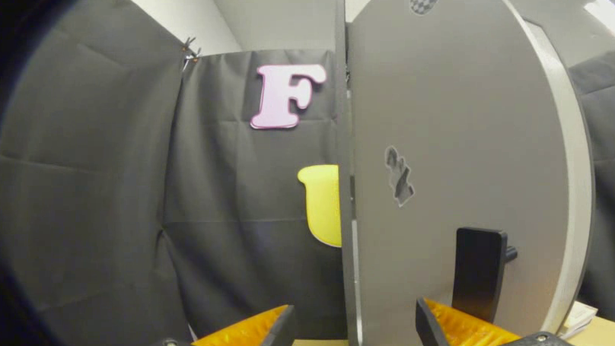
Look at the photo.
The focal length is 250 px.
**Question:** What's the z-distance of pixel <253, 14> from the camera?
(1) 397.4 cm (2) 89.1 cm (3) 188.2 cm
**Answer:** (3) 188.2 cm

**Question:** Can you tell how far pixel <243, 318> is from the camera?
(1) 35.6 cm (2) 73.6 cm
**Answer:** (2) 73.6 cm

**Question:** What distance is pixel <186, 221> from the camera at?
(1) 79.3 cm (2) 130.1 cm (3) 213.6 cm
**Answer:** (1) 79.3 cm

